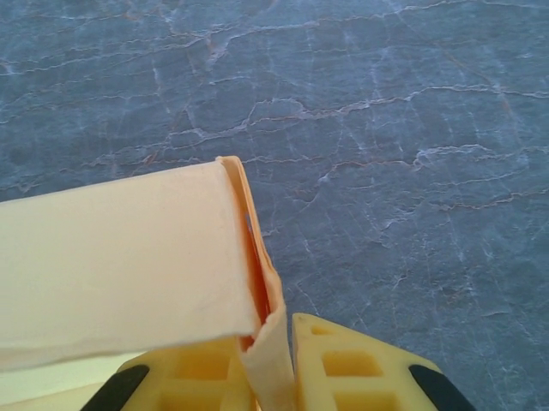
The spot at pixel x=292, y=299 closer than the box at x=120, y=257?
No
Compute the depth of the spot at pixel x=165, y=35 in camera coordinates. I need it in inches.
8.7
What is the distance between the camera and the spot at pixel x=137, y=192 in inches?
3.2
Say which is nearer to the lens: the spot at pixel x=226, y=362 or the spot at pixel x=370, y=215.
spot at pixel x=226, y=362
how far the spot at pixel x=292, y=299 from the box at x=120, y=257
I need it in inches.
3.6
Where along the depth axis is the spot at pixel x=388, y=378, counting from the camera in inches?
2.4
